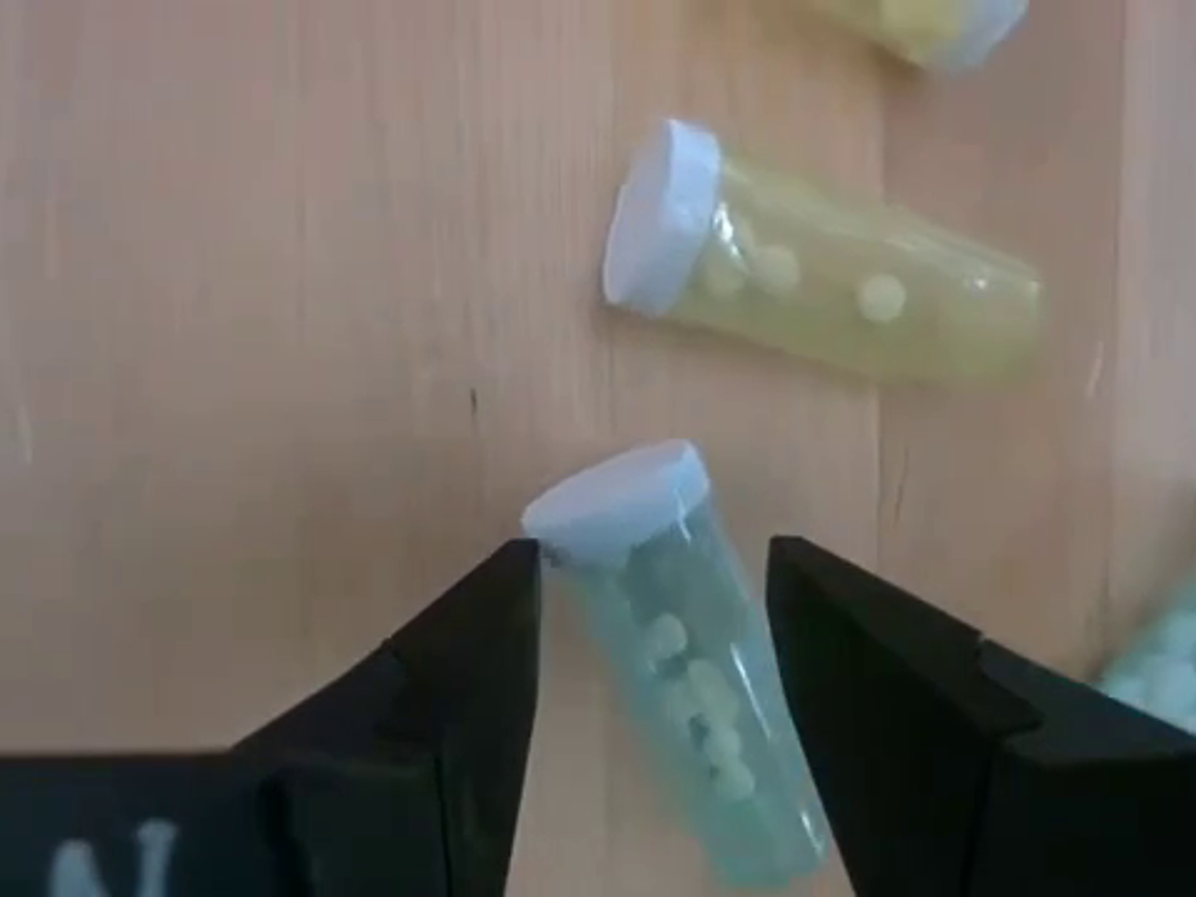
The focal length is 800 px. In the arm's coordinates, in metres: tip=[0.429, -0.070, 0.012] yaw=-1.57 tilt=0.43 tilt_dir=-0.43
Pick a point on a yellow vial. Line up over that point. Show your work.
Yellow vial: at (758, 260)
Where the gripper would land: (661, 582)
Offset right in the picture ≈ 0.012 m
Offset up in the picture ≈ 0.044 m
Picture right, in the arm's axes = (cos(yaw), sin(yaw)) = (cos(-1.57), sin(-1.57)) = (0.001, -1.000)
Picture up, in the arm's axes = (-sin(yaw), cos(yaw)) = (1.000, 0.001)
Move = offset right × picture right + offset up × picture up = 0.012 × (0.001, -1.000) + 0.044 × (1.000, 0.001) = (0.044, -0.012) m
Goal = tip + move = (0.429, -0.070) + (0.044, -0.012) = (0.473, -0.082) m
Length of the move = √(0.044² + (-0.012)²) = 0.046 m
Lined up to begin with (within 0.02 m)? 0.046 ≥ 0.02, so no
